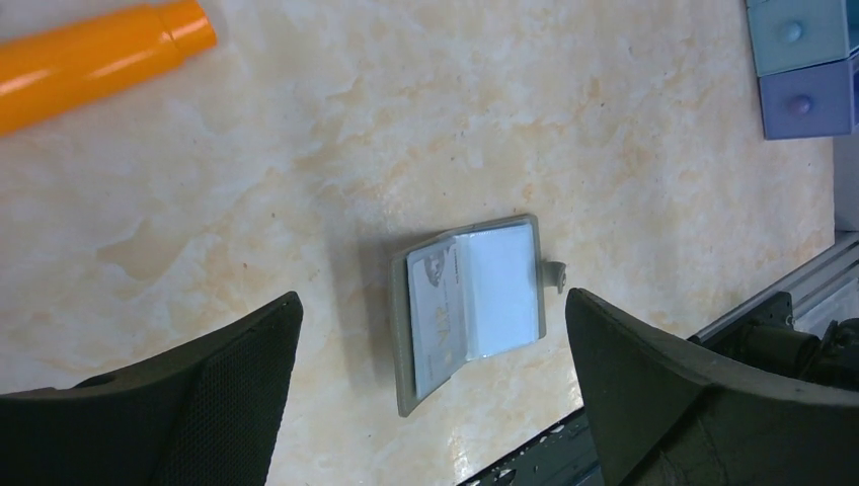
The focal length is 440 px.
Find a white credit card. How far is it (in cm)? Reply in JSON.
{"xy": [440, 343], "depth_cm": 29.3}
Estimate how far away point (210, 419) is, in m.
0.086
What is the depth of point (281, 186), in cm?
26.2
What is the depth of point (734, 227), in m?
0.493
